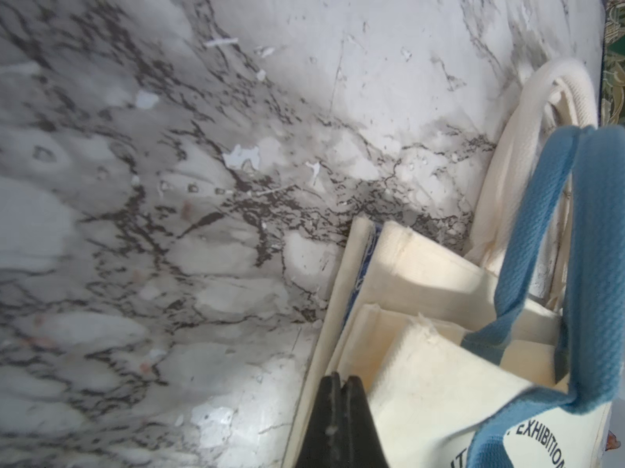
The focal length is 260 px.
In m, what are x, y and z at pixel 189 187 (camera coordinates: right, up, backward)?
(-0.039, 0.014, -0.089)

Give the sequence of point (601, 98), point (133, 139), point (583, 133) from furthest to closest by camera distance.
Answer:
point (601, 98) > point (583, 133) > point (133, 139)

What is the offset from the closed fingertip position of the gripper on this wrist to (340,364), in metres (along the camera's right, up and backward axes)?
(0.002, 0.005, -0.006)

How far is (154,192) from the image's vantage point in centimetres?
8.5

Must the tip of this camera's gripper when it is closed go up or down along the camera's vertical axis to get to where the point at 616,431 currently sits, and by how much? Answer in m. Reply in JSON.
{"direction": "down", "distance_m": 0.325}

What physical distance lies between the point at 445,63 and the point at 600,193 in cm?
9.8

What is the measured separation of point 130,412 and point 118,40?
10.2 cm

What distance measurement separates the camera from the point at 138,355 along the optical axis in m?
0.086

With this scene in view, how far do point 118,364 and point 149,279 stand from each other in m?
0.025

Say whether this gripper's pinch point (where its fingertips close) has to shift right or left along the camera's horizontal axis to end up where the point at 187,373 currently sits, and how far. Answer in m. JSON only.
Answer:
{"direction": "left", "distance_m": 0.051}

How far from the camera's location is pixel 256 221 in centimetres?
10.0

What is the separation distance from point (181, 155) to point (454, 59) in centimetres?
15.6

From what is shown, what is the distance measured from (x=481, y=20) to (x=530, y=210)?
0.122 meters

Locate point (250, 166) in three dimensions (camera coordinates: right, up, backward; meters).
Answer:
(-0.022, 0.023, -0.098)

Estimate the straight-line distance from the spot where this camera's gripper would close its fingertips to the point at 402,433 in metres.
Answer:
0.039

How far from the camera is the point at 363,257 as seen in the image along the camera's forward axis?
0.391 ft

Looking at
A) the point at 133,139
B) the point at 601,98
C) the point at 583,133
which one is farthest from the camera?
the point at 601,98

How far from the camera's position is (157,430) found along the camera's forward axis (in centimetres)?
8.9

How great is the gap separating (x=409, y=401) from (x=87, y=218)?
0.118m

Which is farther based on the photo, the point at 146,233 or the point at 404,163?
the point at 404,163

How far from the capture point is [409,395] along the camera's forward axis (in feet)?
0.306

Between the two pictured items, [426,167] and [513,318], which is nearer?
[513,318]

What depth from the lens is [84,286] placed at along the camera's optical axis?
0.259ft

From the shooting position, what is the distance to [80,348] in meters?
0.079

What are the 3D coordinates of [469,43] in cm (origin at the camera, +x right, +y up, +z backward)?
(9.6, 10.9, -15.4)

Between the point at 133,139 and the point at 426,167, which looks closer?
the point at 133,139

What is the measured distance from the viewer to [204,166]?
91 millimetres
